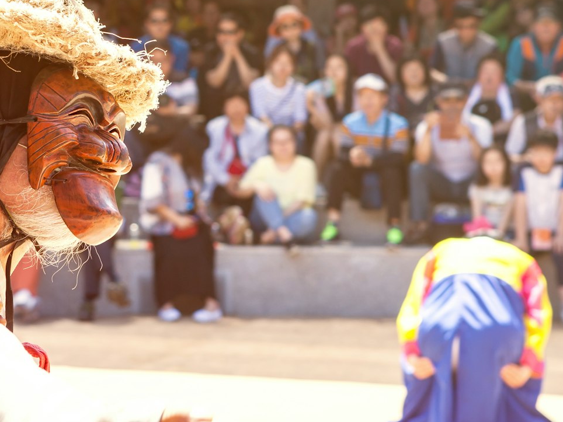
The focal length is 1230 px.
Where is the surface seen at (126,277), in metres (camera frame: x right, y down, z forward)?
(-1.09, 0.47, 8.66)

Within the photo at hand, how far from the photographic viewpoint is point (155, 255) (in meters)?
8.42

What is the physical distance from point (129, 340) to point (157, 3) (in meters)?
4.04

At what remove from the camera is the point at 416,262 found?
8602 millimetres

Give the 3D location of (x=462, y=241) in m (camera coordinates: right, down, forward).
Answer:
(0.77, 0.13, 5.31)

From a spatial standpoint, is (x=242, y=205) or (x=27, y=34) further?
(x=242, y=205)

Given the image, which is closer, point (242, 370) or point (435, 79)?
point (242, 370)

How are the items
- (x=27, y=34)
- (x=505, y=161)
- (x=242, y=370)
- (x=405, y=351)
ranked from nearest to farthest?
(x=27, y=34) < (x=405, y=351) < (x=242, y=370) < (x=505, y=161)

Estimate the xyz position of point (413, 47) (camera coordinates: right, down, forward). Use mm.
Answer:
(1068, -1325, 10049)

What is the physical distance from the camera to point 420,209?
8.67 m

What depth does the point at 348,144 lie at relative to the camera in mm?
8853

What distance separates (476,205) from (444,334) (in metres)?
3.50

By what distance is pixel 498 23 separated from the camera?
1013 cm

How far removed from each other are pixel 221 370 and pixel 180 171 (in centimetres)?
221

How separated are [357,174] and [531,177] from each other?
1.27 metres

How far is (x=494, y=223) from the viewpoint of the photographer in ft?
27.2

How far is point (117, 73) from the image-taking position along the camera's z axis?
153 centimetres

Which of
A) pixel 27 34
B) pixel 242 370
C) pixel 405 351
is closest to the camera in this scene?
pixel 27 34

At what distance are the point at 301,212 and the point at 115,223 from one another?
7.16m

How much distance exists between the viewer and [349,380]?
6.39 meters

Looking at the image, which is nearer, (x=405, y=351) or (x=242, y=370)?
(x=405, y=351)

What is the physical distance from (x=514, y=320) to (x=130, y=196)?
15.5 ft

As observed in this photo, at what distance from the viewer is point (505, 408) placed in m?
5.03
